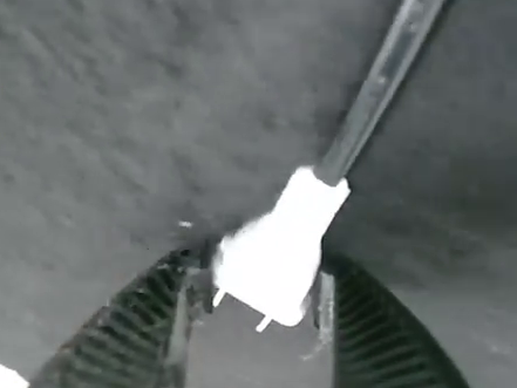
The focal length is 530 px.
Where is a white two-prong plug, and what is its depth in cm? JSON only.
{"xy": [278, 246], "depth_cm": 10.9}
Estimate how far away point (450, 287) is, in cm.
11.3
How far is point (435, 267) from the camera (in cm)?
10.9
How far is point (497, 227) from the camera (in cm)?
9.7
